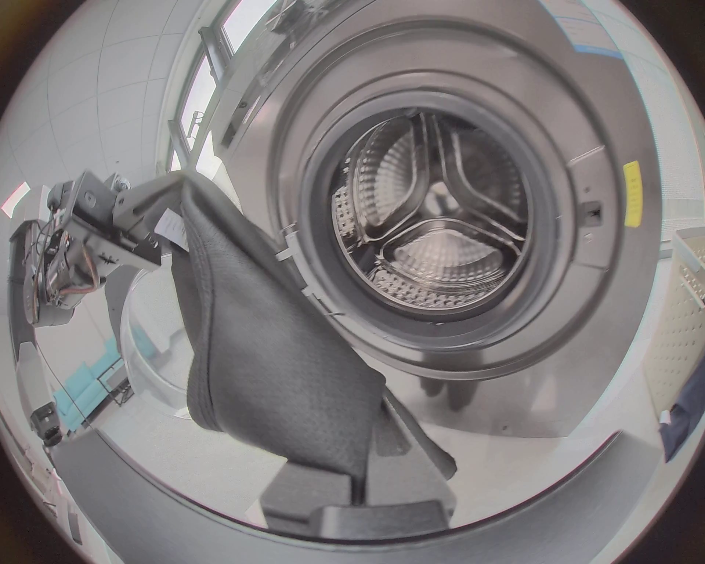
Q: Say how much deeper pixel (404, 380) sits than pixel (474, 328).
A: 12.4 centimeters.
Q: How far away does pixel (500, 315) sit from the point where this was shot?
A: 18.5 centimeters.
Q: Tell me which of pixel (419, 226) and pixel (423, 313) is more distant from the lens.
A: Pixel (419, 226).
